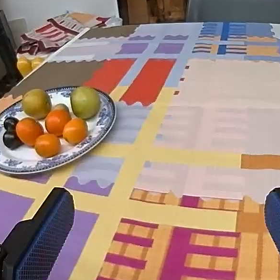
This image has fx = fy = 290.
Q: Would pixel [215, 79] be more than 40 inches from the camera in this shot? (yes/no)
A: No
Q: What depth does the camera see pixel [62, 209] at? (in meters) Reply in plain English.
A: The distance from the camera to pixel [62, 209] is 0.107 meters.
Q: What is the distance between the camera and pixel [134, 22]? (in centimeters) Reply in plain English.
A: Looking through the camera, pixel [134, 22] is about 152.1 centimeters away.
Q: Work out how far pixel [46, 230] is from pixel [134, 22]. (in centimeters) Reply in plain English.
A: A straight line from pixel [46, 230] to pixel [134, 22] would be 157.7 centimeters long.
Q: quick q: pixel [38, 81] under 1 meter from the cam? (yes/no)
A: Yes
